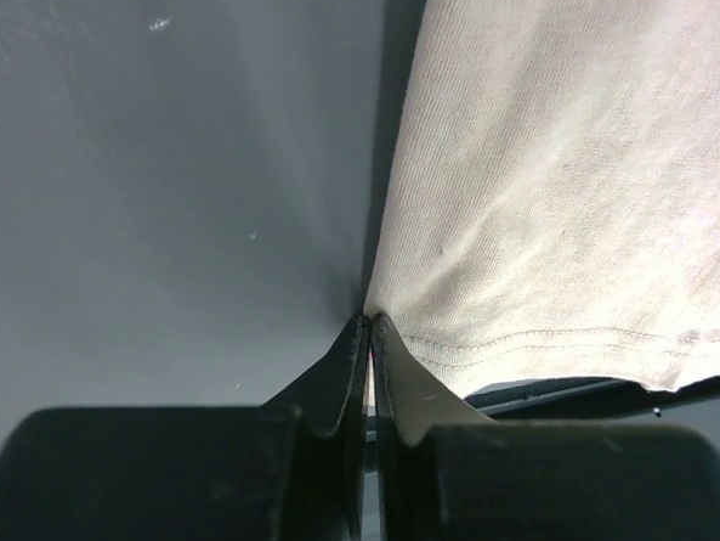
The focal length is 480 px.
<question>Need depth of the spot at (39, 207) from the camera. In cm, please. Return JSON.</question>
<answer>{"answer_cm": 10.8}</answer>
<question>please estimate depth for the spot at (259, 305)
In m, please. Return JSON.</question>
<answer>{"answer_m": 0.139}</answer>
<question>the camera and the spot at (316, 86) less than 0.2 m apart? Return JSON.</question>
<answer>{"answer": true}</answer>
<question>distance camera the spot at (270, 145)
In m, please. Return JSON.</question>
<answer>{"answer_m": 0.108}</answer>
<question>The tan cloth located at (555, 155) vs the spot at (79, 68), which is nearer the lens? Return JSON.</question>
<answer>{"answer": "spot at (79, 68)"}</answer>
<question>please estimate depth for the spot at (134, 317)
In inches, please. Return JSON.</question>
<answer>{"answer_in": 5.3}</answer>
